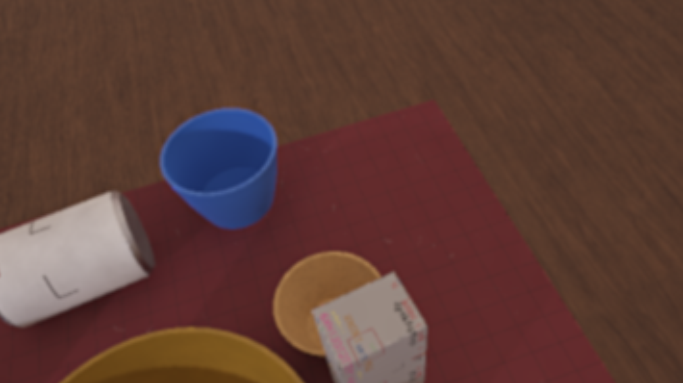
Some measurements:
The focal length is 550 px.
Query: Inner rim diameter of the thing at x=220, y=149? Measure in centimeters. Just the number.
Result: 9.2
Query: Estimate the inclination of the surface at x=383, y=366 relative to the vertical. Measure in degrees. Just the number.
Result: 0
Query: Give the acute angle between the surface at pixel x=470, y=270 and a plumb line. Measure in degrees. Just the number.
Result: 90
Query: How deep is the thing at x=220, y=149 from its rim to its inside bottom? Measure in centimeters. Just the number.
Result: 6.0
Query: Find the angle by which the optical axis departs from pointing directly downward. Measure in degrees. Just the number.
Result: 39
